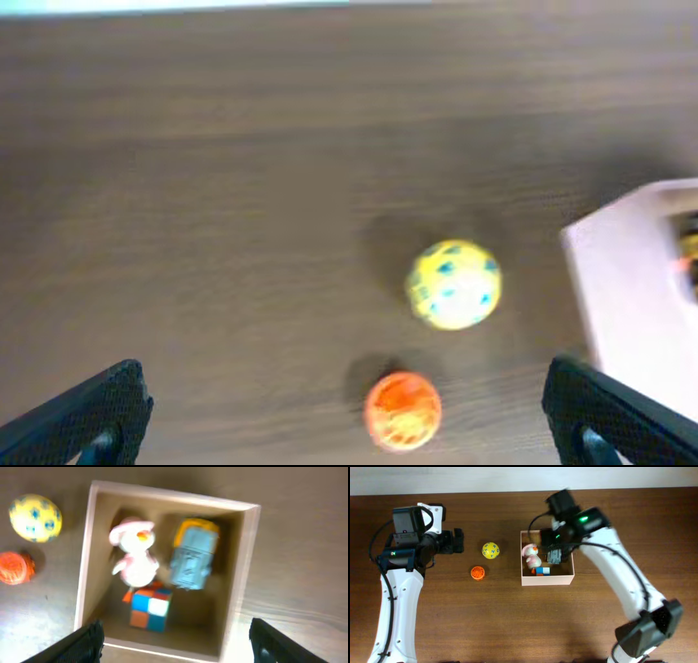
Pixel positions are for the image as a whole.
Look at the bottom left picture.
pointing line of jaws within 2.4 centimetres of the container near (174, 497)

No

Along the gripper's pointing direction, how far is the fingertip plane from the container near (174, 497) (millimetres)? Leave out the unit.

142

